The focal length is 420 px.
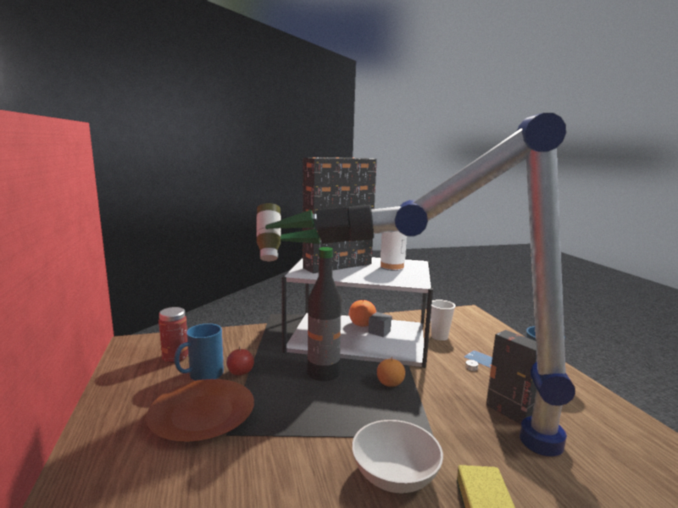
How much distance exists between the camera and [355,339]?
1.140m

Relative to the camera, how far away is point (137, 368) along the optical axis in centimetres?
99.3

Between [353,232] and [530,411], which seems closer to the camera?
[353,232]

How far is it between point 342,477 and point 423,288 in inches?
17.85

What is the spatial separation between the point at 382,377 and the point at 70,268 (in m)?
0.687

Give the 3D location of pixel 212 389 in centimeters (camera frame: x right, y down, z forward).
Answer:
(-27.0, 28.9, 89.6)

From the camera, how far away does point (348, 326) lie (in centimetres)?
122.4

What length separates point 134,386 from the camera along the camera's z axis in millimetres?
921

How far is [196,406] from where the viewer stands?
33.28 inches

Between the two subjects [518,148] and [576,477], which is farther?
[576,477]

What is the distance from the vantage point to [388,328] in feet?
3.866

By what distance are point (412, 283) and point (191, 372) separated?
0.552m

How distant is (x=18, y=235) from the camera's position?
0.637 metres

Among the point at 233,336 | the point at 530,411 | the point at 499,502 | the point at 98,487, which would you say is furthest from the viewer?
the point at 233,336

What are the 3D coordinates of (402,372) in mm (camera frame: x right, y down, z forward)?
(141, 262, 927)

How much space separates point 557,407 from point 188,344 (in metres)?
0.740

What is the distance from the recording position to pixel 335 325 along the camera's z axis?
0.932m
